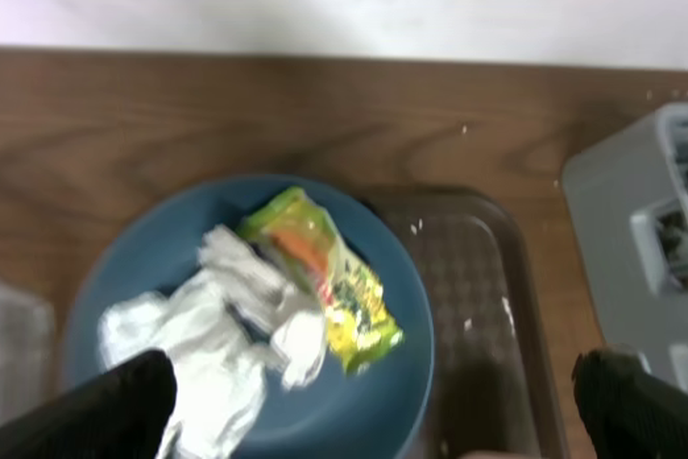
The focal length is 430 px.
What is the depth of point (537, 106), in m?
0.405
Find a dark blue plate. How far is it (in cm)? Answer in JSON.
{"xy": [345, 418], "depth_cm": 27.1}
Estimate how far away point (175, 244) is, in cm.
26.0
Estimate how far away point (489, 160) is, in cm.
37.3
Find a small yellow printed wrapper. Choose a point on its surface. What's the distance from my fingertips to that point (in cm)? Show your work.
Where the fingertips would meet: pixel (368, 374), depth ≈ 9.5 cm
Small yellow printed wrapper: pixel (293, 230), depth ≈ 27.3 cm
Forward = object depth - fingertip depth = 27.3 - 9.5 = 17.8 cm
Right of the fingertips ≈ -5.0 cm
Down from the fingertips ≈ -2.9 cm
Distance = √(forward² + right² + down²) = √(17.8² + (-5.0)² + (-2.9)²) = 18.7 cm
